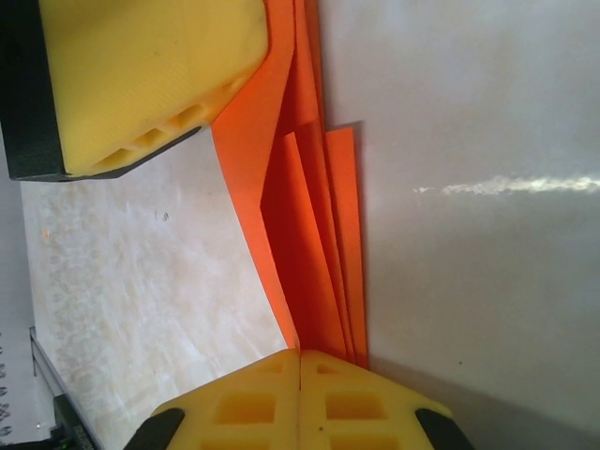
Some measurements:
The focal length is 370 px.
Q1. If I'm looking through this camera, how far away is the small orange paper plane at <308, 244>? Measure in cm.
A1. ~8.6 centimeters

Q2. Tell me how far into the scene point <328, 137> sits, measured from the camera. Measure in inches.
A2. ~3.2 inches

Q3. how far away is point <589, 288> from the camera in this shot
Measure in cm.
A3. ~5.3 centimeters

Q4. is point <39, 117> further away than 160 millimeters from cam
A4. no

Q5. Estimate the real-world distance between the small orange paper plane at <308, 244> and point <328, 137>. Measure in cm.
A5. ~2.4 centimeters

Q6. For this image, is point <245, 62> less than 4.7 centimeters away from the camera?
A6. no

